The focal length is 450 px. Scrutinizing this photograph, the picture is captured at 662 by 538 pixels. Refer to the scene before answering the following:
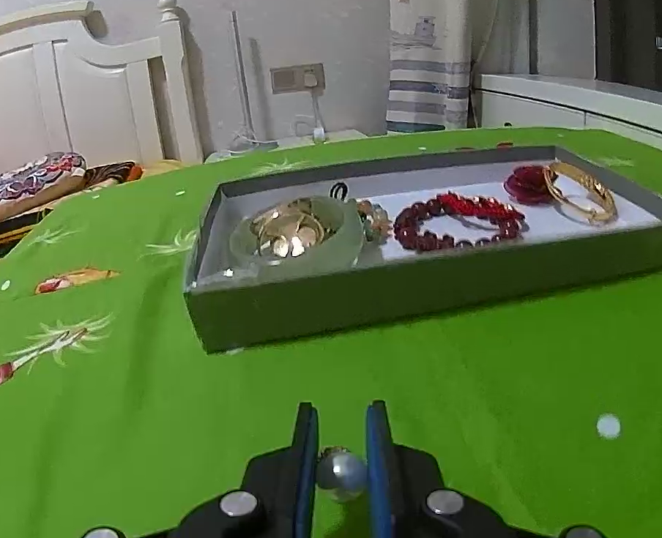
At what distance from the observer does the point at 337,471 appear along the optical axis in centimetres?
11.4

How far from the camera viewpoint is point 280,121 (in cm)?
146.4

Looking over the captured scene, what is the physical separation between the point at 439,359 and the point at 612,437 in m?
0.08

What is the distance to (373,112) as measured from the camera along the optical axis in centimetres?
150.4

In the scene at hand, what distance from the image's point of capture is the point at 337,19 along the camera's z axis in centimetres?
133.7

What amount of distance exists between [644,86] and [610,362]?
3.964 feet

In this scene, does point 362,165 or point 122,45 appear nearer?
point 362,165

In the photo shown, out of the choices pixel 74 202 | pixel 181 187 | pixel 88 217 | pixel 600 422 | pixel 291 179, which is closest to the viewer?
pixel 600 422

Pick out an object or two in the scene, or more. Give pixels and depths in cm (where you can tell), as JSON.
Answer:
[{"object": "shallow grey rectangular tray", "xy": [418, 294], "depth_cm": 20.1}, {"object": "green cartoon-print bedspread", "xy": [491, 367], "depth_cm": 17.1}, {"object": "red bead bracelet", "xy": [458, 221]}]

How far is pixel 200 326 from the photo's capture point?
192mm

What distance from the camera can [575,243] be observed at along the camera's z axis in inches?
7.87

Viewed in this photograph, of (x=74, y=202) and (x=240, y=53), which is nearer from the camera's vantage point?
(x=74, y=202)

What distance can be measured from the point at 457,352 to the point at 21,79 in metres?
1.64

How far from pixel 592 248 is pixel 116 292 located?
0.28 meters

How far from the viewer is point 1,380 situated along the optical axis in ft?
0.63

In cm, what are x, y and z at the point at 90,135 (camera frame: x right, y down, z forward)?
(-80.4, -46.1, 132.1)

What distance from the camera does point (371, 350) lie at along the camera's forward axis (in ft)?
0.63

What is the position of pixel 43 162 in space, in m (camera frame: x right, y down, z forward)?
(-0.808, -0.317, 1.067)
